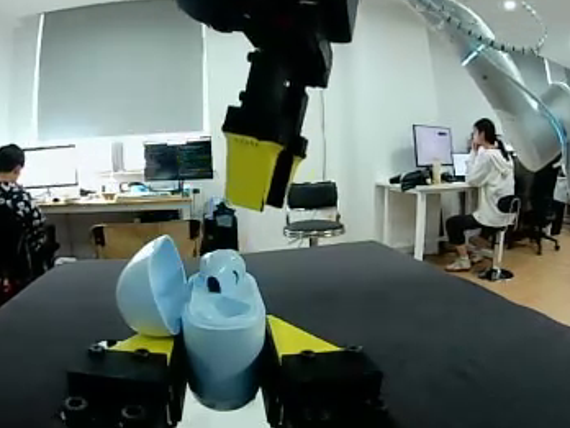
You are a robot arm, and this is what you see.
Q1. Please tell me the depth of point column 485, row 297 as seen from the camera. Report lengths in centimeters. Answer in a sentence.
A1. The camera sees point column 485, row 297 at a depth of 39.9 centimeters.

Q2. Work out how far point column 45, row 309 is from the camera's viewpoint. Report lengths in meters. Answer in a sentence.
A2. Point column 45, row 309 lies at roughly 0.372 meters from the camera.

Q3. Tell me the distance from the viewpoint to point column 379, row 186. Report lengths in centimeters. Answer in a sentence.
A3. From where the picture was taken, point column 379, row 186 is about 279.6 centimeters away.

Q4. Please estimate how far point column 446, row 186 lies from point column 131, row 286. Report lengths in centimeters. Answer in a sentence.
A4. The real-world distance between point column 446, row 186 and point column 131, row 286 is approximately 260.5 centimeters.

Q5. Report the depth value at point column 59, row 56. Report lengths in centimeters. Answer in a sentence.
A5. From the viewpoint of this photo, point column 59, row 56 is 233.9 centimeters away.

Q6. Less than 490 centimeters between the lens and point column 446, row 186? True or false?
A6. true

